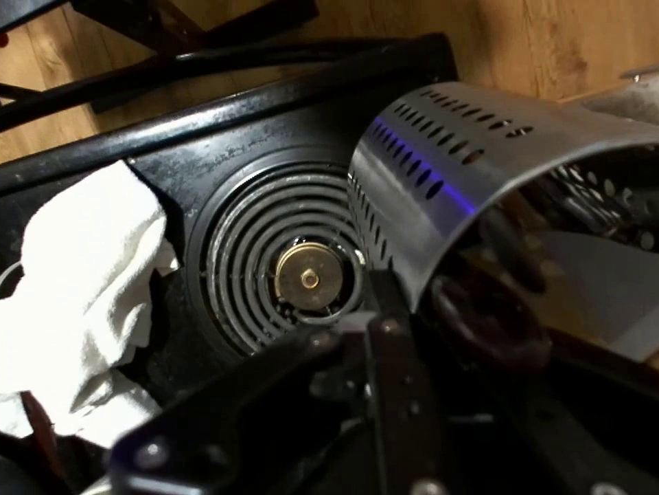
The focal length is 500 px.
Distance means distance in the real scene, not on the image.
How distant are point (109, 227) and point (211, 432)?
0.38 m

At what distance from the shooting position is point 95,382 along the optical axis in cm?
42.7

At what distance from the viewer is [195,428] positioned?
0.09m

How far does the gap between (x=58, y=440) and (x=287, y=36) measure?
1.11 metres

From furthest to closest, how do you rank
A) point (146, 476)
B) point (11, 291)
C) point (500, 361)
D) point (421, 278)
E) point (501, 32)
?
point (501, 32) → point (11, 291) → point (421, 278) → point (500, 361) → point (146, 476)

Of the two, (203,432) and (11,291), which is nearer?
(203,432)

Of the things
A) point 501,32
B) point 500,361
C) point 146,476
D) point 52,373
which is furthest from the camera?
point 501,32

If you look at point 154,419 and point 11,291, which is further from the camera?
point 11,291

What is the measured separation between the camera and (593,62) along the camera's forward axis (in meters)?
1.33

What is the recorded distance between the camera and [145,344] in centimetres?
45.9

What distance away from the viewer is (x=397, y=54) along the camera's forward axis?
42.8 cm

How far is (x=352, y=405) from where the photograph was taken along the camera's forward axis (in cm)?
12.5

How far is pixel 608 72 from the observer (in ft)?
4.40

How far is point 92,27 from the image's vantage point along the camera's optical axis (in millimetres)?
1285

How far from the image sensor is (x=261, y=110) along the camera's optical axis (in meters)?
0.44

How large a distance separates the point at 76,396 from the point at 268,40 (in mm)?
1085

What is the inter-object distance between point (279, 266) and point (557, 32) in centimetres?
119.8

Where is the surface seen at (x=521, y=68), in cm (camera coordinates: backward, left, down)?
(-132.8, -49.2, -46.1)

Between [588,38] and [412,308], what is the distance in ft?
4.74

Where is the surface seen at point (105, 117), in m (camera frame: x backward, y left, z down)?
(-1.217, 0.554, -0.320)

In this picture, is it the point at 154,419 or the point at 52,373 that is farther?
the point at 52,373

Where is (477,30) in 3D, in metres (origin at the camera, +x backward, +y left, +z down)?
(-1.310, -0.376, -0.553)

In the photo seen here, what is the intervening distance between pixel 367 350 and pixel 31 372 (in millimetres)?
391
